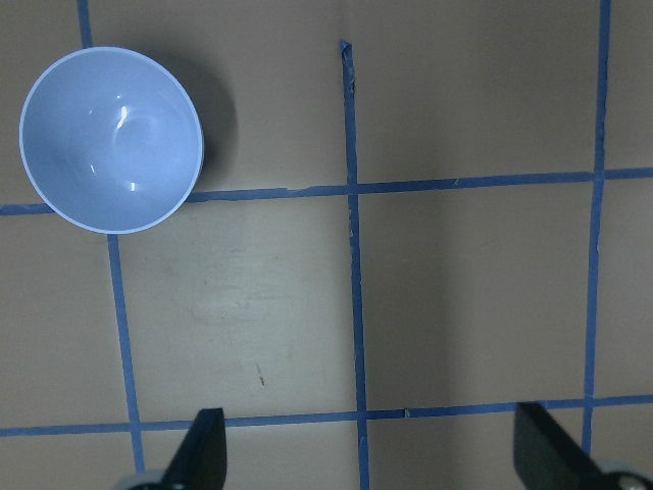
Is the bowl located at (x=112, y=143) right of the gripper or left of it? Answer: left
Measured only along the gripper's pointing direction, how far away from the fingertips is the bowl located at (x=112, y=143) (cm)? Number only. Answer: 29.8
